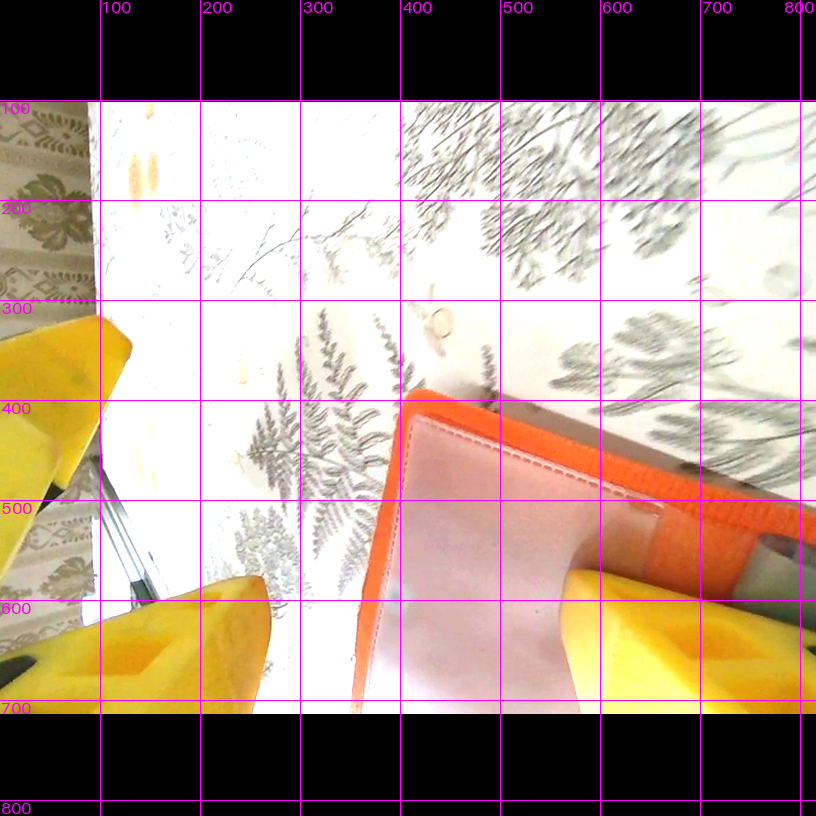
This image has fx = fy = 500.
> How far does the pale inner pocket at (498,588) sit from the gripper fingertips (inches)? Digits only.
0.9
